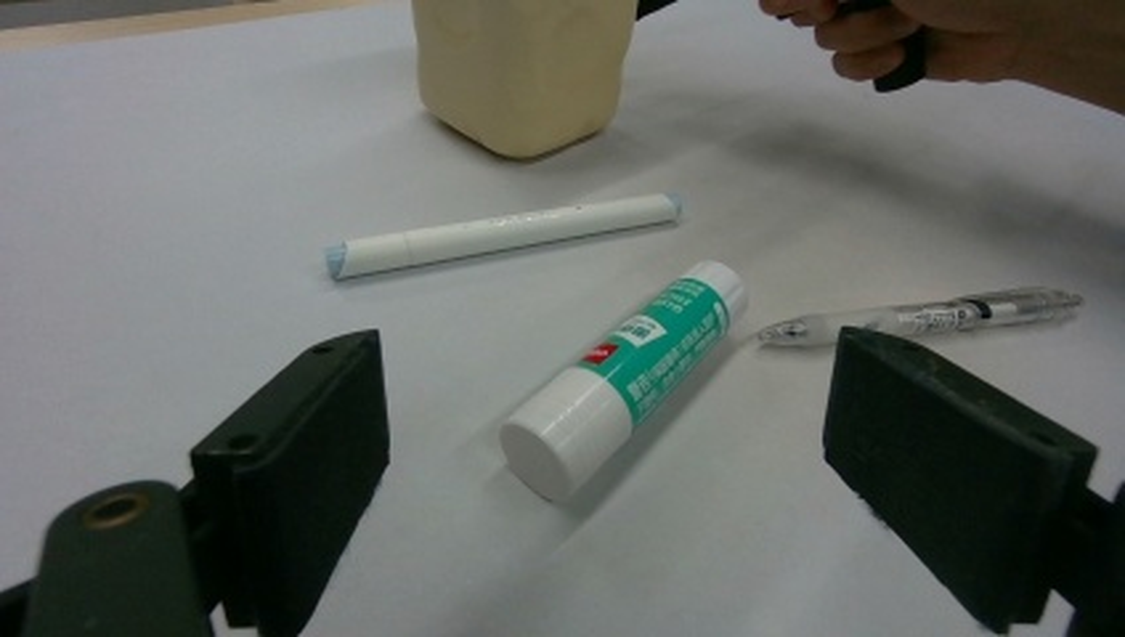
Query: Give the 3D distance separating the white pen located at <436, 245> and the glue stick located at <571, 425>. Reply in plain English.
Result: Taking depth into account, the white pen located at <436, 245> and the glue stick located at <571, 425> are 9.9cm apart.
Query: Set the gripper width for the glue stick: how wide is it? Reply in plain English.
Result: The real-world width of the glue stick is close to 2.3cm.
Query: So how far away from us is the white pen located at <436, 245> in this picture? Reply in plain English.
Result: In camera coordinates, the white pen located at <436, 245> has a depth of 21.3cm.
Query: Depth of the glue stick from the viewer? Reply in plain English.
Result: The distance from the camera to the glue stick is 14.6cm.
